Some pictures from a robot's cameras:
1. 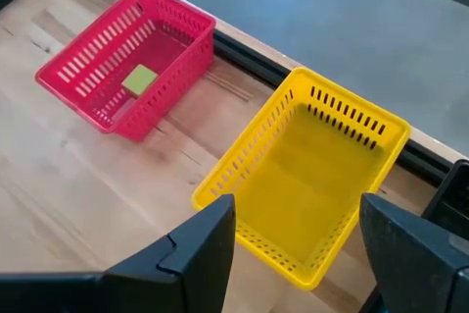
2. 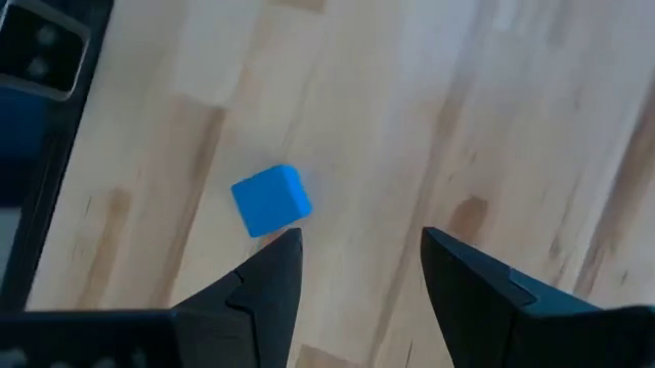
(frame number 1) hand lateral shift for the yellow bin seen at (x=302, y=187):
Right: 2.0 centimeters
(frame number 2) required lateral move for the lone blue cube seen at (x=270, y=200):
Left
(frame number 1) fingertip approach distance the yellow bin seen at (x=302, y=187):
17.5 centimeters
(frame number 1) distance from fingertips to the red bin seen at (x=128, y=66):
33.0 centimeters
